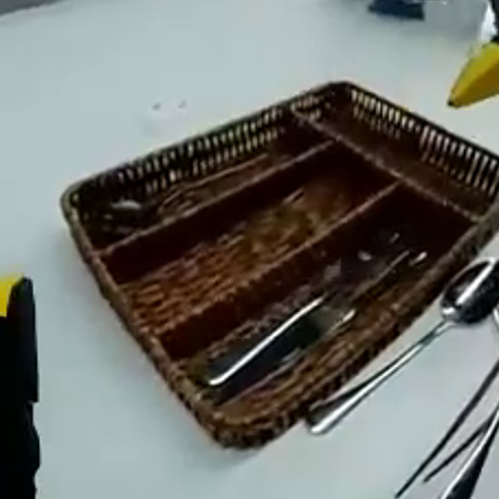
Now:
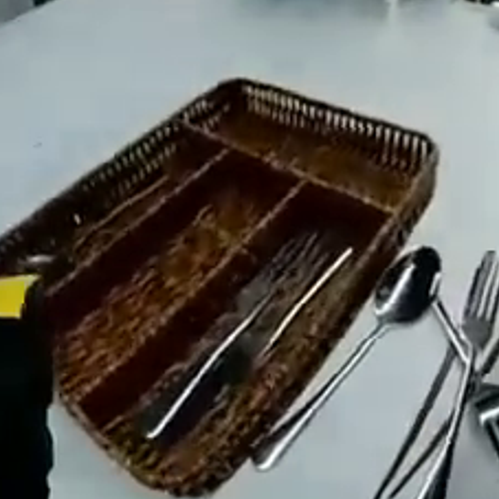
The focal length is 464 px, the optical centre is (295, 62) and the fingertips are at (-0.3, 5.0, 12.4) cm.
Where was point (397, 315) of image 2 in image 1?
[463, 316]
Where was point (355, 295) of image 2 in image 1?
[427, 292]
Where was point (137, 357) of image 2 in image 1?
[213, 309]
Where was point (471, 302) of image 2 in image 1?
out of view
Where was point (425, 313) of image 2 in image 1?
[487, 318]
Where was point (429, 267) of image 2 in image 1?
[498, 279]
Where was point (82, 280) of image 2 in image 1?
[166, 232]
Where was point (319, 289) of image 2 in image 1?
[396, 280]
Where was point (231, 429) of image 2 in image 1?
[293, 391]
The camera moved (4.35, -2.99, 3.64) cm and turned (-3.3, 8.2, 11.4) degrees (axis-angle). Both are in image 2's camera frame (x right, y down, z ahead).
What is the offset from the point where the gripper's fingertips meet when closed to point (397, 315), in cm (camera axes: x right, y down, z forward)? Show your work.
In image 1: (463, 316)
Lens distortion: significant, but it mostly cancels in the depth
Corrected for the turn = (463, 316) rotated by (3.3, -8.2, -11.4) degrees = (428, 243)
Disparity in y = 243 - 315 = -72 px
Pixels from centre = 243 - 62 = 181 px
Depth = (focal length * move down - pixels from centre * move ahead) / disparity = (464 * (-2.99) - 181 * 3.64) / (-72) = (-1387.36 - 658.84) / (-72) = -2046.2 / (-72) = 28.4 cm
Right of the camera: about 7.1 cm
Down from the camera: about 17.6 cm
Offset = (right, down, depth) - fingertips = (7.1, 17.6, 28.4) - (-0.3, 5.0, 12.4) = (7.4, 12.6, 16.0) cm
Would the fingertips close on that exact spot? no
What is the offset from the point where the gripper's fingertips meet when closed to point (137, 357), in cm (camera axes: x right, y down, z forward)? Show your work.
In image 1: (213, 309)
Lens distortion: too large to triangulate
Depth by eye: about 24.5 cm
Right of the camera: about -10.3 cm
Down from the camera: about 19.1 cm
Offset = (right, down, depth) - fingertips = (-10.3, 19.1, 24.5) - (-0.3, 5.0, 12.4) = (-10.0, 14.1, 12.1) cm
Would the fingertips close on that exact spot? no
